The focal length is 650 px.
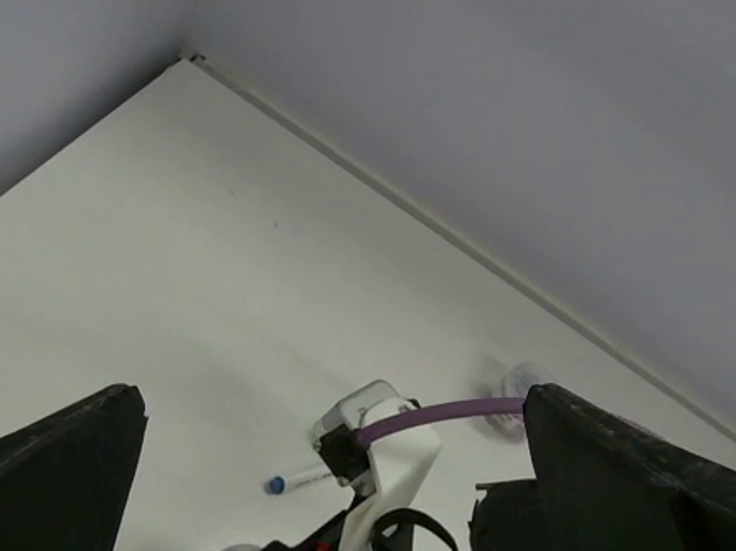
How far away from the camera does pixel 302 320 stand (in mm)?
561

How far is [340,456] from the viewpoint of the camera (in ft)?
0.899

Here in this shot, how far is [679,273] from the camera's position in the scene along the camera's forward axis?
2.347 ft

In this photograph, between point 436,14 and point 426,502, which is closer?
point 426,502

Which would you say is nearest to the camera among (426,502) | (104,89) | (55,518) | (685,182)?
(55,518)

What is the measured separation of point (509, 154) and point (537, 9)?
14.6cm

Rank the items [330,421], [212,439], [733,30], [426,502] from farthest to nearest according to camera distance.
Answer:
[733,30], [426,502], [212,439], [330,421]

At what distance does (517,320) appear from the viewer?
71.0cm

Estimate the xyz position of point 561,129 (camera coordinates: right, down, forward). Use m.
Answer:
(0.195, -0.146, 0.663)

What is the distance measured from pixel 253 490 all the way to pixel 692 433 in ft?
1.819

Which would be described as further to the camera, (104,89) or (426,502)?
(104,89)

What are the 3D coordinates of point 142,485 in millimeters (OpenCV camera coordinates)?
(-148, 138, 410)

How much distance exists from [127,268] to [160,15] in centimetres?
27.8

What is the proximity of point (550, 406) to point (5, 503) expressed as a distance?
101 millimetres

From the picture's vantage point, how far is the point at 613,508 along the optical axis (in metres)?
0.100

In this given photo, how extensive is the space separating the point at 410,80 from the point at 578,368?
1.181 feet

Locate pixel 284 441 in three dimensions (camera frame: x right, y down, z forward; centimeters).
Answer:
(-6.3, 12.6, 48.2)

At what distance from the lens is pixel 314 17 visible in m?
0.674

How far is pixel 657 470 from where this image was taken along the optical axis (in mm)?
90

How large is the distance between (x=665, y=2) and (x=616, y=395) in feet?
1.304

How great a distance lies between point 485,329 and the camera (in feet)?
2.219

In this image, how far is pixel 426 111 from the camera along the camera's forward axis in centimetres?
69.6

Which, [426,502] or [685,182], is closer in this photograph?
[426,502]
